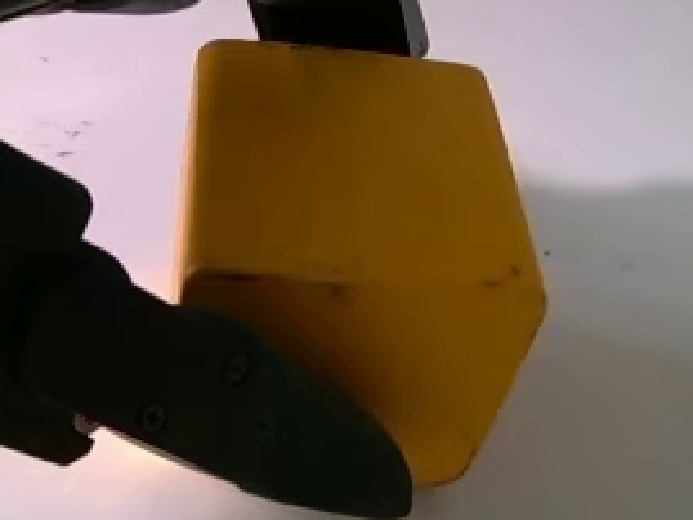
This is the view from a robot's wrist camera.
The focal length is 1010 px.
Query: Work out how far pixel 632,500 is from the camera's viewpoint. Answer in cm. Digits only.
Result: 18.1
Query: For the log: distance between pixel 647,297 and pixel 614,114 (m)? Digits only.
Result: 0.070
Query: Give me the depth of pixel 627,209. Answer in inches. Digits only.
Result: 9.6
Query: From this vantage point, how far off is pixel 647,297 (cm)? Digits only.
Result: 22.2
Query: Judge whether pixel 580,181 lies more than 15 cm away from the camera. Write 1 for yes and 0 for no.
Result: 1
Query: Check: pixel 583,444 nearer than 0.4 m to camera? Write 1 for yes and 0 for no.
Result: 1
